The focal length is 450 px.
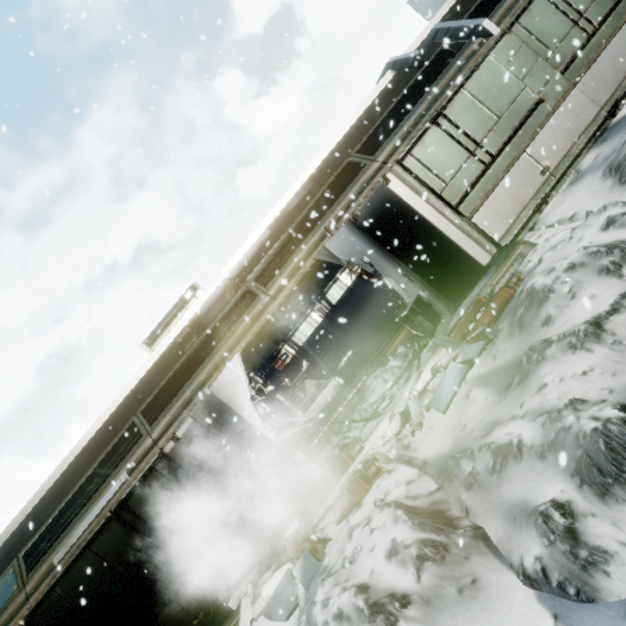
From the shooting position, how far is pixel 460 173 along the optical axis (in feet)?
30.0

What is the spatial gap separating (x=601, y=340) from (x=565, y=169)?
591 cm

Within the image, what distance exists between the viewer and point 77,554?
7.47 m

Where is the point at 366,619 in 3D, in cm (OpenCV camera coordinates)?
(52, 297, 418)

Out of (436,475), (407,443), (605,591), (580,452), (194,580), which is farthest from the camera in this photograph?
(194,580)

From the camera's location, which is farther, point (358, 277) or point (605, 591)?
point (358, 277)

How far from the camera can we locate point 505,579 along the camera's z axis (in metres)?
4.08

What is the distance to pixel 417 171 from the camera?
29.7 ft

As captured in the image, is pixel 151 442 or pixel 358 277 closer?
pixel 151 442

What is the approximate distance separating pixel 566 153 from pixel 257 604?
33.4 ft

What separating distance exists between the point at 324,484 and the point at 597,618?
4.64 m

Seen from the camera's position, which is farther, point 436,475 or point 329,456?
point 329,456

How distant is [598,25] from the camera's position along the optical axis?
32.4 feet

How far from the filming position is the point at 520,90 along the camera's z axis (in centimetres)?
950

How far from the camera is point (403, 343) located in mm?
12354

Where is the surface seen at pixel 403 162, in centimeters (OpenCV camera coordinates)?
(174, -290, 902)

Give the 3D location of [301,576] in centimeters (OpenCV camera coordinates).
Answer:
(-18, 390, 637)

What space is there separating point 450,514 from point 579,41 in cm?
993

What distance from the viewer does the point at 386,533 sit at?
4920mm

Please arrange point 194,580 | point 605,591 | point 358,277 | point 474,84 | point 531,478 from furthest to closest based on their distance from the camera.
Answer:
point 358,277
point 474,84
point 194,580
point 531,478
point 605,591

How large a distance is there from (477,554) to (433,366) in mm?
3594

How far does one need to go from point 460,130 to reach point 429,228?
6.64 ft

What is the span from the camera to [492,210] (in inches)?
360
